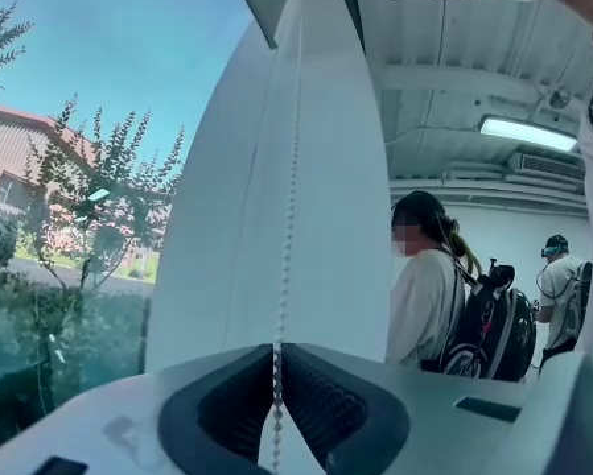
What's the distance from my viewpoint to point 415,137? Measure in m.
approx. 1.969 metres
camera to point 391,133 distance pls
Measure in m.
approx. 1.991 metres
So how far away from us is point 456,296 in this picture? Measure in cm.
approx. 49.4 centimetres
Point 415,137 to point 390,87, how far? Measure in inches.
approx. 33.5 inches
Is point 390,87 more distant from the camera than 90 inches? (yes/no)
no
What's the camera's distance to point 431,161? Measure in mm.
approx. 2253 millimetres
